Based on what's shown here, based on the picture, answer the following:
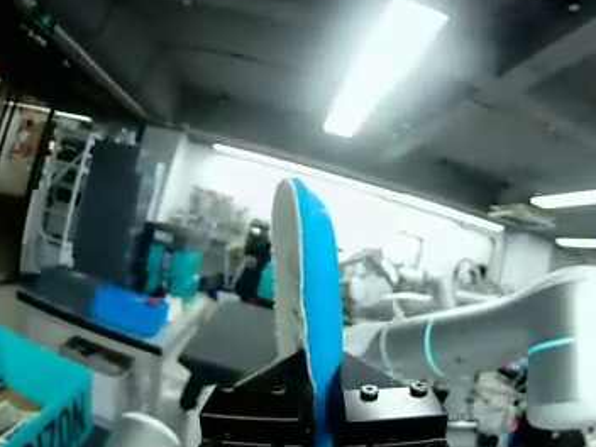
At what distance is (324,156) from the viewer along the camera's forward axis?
4.81 m

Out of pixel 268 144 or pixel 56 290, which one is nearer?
pixel 56 290

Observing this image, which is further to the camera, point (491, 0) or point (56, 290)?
point (491, 0)

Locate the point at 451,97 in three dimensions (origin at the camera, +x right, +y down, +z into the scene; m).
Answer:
(1.284, -1.077, 2.706)

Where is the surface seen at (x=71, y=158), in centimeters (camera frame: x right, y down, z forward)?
(-281.6, -80.5, 375.6)

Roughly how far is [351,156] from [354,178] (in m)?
0.31

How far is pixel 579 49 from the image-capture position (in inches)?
53.62

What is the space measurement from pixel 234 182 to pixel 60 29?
10.547 feet

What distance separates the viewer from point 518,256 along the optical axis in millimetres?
4740

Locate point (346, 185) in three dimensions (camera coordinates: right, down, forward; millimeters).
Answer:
(690, -547, 5094)

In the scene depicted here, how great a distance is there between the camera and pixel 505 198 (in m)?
4.44

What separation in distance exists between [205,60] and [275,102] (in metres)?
1.09

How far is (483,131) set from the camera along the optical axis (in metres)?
3.35

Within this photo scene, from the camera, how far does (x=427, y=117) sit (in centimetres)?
316.0

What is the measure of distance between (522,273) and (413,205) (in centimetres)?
203.4

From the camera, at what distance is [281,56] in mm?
3372

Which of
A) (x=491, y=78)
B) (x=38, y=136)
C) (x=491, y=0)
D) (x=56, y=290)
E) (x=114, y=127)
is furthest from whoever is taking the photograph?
(x=114, y=127)

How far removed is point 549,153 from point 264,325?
11.019 feet

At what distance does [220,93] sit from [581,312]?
495.9cm

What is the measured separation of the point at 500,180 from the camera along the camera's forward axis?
14.244 ft

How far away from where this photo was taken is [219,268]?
4285 mm

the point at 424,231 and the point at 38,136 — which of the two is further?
the point at 424,231

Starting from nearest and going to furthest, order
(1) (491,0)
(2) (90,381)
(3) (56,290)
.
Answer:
(2) (90,381) → (3) (56,290) → (1) (491,0)
